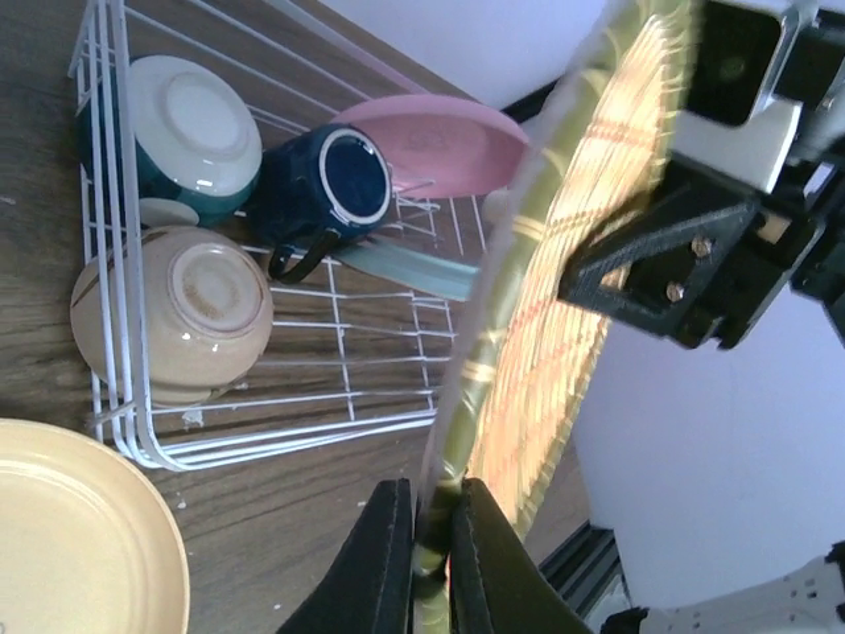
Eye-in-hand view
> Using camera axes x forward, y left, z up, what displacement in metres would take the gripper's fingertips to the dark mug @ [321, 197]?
(0.263, 0.074, 0.121)
